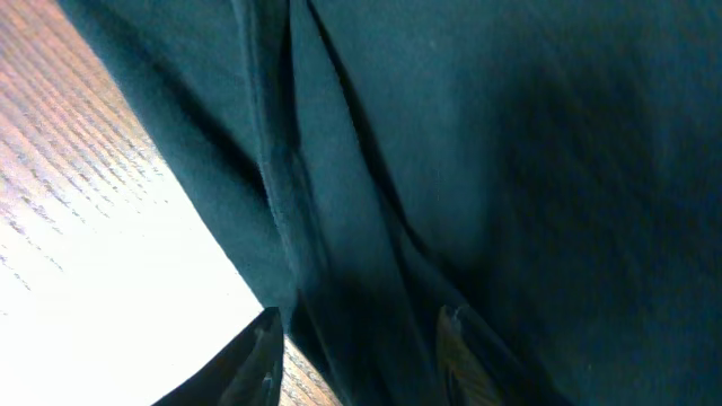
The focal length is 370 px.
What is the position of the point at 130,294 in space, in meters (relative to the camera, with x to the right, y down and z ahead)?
(-0.078, 0.032, 0.124)

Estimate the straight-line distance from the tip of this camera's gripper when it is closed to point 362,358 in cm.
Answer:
2.9

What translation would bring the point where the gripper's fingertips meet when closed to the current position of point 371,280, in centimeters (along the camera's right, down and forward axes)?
(0.5, -0.9, 2.6)

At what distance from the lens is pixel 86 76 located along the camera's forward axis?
0.409ft

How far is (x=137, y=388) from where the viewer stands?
0.404 feet

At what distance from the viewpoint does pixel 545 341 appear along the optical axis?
12.6 centimetres

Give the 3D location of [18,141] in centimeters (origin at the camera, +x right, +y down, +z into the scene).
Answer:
(-11.5, -2.0, 12.3)

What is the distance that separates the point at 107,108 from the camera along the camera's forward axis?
0.410 ft

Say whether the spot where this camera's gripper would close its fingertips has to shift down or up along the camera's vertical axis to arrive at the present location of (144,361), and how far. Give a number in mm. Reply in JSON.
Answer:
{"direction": "down", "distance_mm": 20}

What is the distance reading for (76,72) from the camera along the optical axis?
12.5 centimetres

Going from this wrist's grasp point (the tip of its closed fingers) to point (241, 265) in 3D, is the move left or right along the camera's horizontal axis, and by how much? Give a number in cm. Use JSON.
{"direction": "left", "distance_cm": 3.8}

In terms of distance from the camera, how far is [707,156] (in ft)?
0.431

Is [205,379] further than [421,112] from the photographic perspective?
No

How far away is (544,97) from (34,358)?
0.197 metres

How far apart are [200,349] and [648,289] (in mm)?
160

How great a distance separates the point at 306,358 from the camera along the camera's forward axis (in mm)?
122

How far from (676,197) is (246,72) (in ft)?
0.517

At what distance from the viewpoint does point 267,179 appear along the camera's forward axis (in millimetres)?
117

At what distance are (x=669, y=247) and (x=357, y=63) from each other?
130 mm

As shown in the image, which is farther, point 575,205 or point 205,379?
point 575,205

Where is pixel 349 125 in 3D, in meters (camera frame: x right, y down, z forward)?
(-0.003, -0.025, 0.122)

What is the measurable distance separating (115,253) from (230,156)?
0.052m

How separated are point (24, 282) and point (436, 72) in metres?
0.156

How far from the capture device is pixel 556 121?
13.0 centimetres
